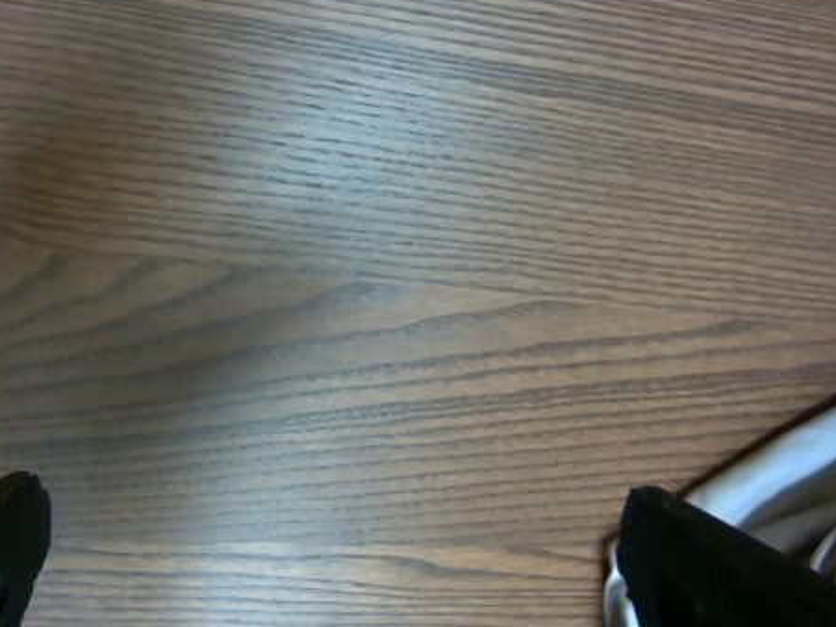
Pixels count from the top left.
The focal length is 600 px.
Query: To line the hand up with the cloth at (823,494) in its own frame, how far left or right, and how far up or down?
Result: Right 10.0 inches, down 6.2 inches.
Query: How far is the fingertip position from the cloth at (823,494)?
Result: Approximately 13.5 inches.
